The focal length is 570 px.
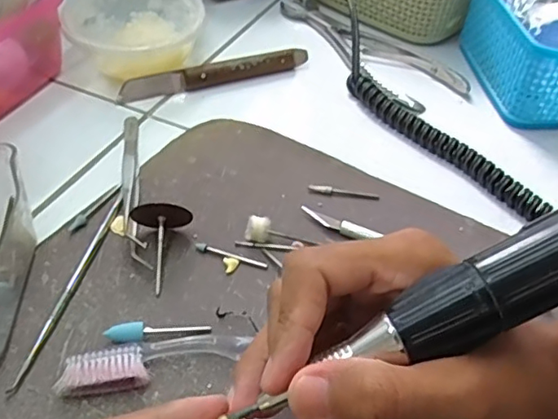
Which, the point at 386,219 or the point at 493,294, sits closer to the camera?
the point at 493,294

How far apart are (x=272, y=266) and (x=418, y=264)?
4.90 inches

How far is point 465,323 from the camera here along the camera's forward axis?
18.1 centimetres

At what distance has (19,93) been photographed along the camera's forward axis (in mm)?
413

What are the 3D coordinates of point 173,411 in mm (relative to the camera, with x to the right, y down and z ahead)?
(-36, 68, 188)

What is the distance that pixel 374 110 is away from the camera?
0.417 metres

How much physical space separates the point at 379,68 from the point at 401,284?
0.310 metres

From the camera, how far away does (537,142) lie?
40.7 cm

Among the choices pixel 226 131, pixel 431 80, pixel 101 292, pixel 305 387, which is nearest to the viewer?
pixel 305 387

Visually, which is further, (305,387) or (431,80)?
(431,80)

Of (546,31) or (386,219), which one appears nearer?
(386,219)

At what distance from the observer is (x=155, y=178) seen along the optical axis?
14.15 inches

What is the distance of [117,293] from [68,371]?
5.2 centimetres

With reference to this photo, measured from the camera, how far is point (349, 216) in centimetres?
34.5

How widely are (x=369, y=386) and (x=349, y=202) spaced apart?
19.1 cm

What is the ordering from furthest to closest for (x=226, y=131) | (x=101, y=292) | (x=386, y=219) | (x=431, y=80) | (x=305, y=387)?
(x=431, y=80) > (x=226, y=131) > (x=386, y=219) > (x=101, y=292) > (x=305, y=387)

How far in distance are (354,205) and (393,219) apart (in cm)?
2.6

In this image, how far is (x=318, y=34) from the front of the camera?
498 millimetres

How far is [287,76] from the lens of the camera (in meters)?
0.451

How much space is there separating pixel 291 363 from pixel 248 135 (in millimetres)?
233

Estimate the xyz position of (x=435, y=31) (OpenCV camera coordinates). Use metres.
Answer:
(0.129, -0.147, 0.477)

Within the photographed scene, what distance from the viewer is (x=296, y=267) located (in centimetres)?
19.6

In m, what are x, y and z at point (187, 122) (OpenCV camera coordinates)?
(-0.065, -0.062, 0.411)
